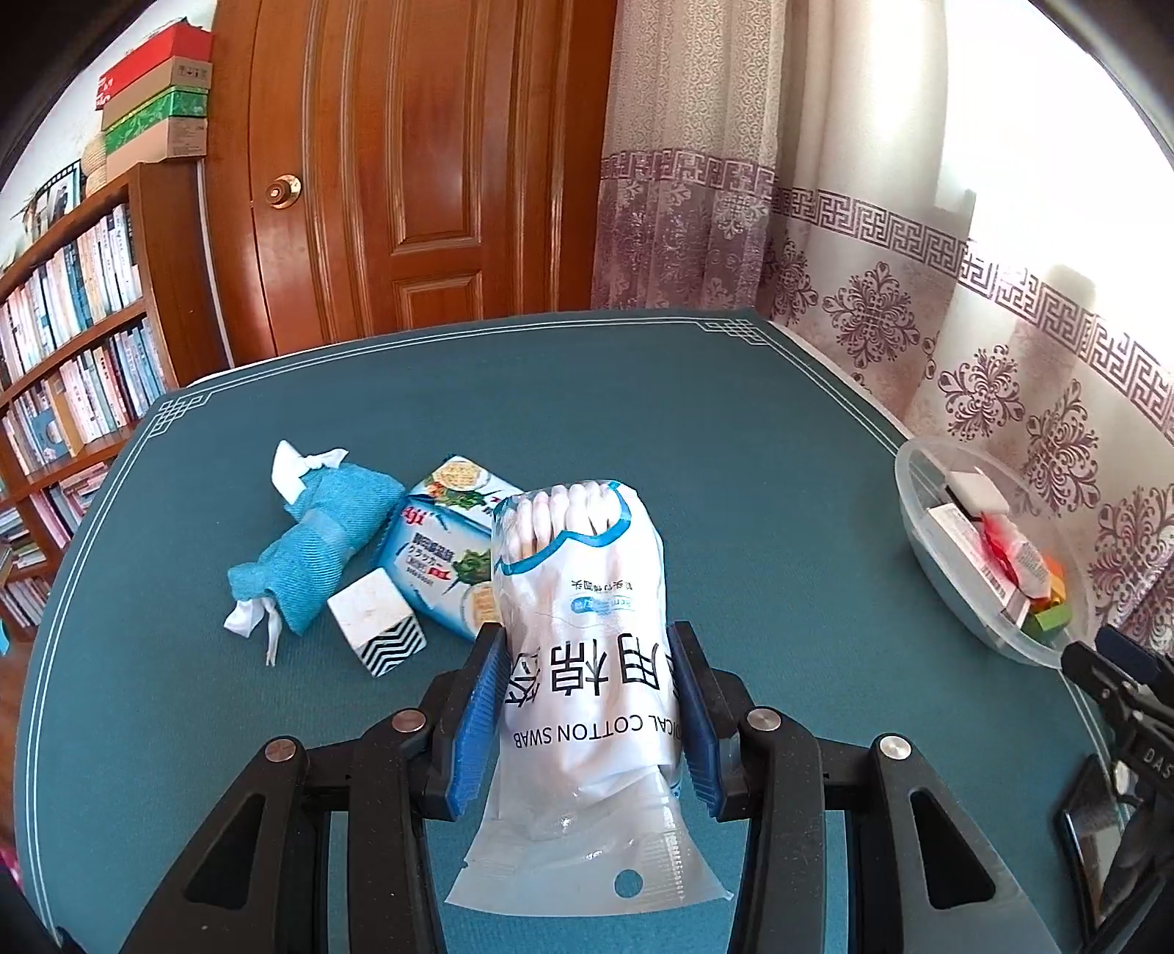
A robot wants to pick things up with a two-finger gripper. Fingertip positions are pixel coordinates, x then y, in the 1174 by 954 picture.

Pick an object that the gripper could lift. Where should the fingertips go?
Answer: [[338, 662], [429, 604]]

